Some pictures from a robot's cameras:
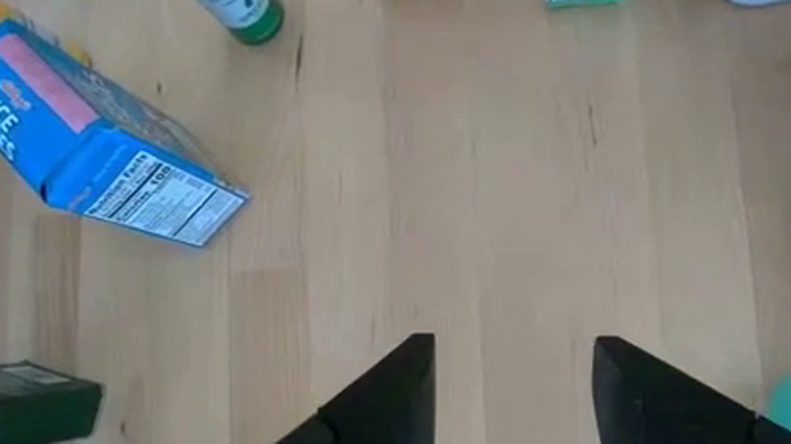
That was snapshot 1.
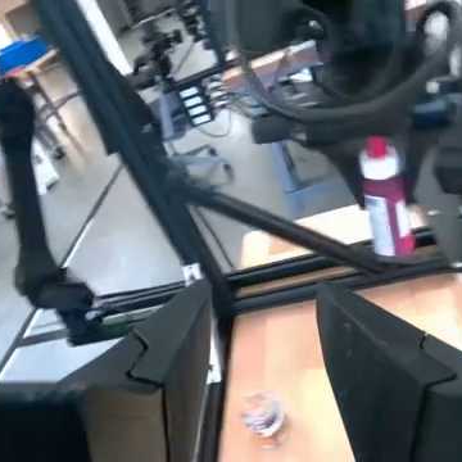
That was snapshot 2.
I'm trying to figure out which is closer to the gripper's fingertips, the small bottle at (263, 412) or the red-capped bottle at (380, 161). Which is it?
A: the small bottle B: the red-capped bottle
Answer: B
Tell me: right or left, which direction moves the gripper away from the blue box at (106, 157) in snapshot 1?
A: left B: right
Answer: B
